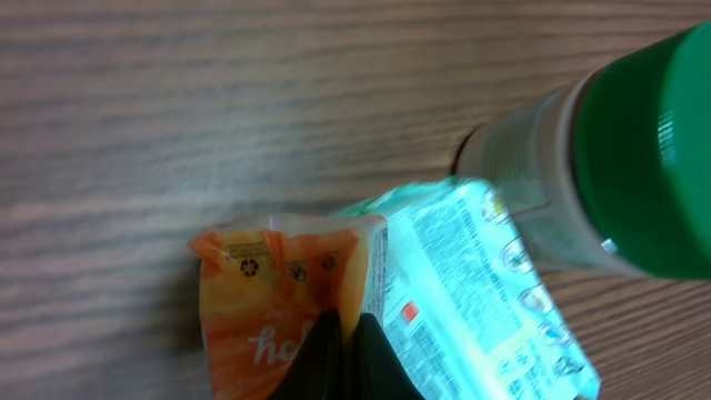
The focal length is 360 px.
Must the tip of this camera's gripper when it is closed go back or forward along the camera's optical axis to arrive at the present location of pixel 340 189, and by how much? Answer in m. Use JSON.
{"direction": "forward", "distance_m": 0.046}

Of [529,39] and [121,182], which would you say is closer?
[121,182]

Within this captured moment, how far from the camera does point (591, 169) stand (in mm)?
101

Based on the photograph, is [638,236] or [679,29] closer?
[638,236]

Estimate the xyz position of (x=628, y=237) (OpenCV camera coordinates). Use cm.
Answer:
(7.6, 1.1, 9.9)

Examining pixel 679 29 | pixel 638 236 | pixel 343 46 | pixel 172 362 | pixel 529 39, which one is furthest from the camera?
pixel 679 29

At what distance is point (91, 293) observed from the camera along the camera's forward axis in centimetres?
11.3

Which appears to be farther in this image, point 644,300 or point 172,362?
point 644,300

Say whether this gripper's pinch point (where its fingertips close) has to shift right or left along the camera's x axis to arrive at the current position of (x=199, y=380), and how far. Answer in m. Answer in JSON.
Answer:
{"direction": "left", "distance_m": 0.051}

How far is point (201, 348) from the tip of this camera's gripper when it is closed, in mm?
59

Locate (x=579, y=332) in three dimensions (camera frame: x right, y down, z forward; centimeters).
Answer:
(10.6, 6.3, 16.7)

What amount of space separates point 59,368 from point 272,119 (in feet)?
0.342

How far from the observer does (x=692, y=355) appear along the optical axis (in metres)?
0.188

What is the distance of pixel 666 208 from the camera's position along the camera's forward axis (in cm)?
8.7

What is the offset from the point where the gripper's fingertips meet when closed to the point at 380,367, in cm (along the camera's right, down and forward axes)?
(0.5, -0.5, -3.1)

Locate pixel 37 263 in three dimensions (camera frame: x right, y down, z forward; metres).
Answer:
(-0.097, 0.020, 0.109)

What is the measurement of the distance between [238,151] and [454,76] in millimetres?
102

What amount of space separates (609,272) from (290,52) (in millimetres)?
138

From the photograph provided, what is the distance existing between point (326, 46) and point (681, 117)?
11.6cm

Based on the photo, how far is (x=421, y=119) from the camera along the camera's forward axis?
6.14 inches

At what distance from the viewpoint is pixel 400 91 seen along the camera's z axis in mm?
155

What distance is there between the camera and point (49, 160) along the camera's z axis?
11.3 centimetres

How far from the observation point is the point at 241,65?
135mm

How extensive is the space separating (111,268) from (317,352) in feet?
0.276

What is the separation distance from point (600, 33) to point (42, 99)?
0.258 m

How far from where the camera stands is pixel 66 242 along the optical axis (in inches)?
4.41

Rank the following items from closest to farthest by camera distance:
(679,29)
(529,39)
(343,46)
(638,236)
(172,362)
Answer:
(638,236), (172,362), (343,46), (529,39), (679,29)
